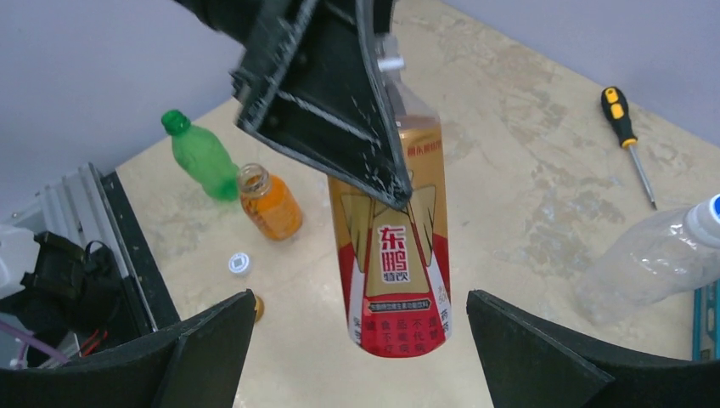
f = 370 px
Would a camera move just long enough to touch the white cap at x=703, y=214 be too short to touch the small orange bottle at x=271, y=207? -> yes
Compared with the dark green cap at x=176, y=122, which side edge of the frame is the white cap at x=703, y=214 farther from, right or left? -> left
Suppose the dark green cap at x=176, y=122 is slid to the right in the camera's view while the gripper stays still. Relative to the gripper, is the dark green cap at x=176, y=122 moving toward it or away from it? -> toward it
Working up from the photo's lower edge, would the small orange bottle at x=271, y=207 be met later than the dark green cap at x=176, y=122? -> no
